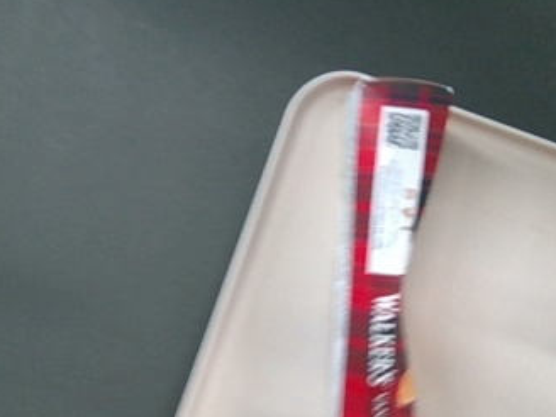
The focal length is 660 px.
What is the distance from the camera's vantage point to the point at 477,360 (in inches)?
15.58

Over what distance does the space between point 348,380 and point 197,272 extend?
0.112 metres

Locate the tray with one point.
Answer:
[541,290]

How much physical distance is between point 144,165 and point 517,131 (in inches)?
8.57

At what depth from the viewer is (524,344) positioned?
0.395 metres

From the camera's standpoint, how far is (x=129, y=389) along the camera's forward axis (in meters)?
0.403

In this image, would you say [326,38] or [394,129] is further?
[326,38]

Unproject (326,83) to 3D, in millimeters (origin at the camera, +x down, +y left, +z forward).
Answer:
(-71, -27, 393)

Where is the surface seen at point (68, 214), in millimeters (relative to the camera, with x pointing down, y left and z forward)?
(4, 129, 401)

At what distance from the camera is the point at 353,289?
14.22 inches

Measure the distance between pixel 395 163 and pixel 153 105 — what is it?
14.8cm

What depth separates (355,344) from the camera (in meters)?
0.361

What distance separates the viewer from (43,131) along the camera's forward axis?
400 mm

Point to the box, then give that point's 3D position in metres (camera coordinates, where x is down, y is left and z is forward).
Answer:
(380, 326), at (0.065, -0.056, 0.360)

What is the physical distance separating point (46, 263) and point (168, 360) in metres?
0.097

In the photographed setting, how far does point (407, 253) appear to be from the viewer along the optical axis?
0.364m

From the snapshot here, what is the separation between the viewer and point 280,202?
1.300ft

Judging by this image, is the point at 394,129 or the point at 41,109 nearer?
the point at 394,129
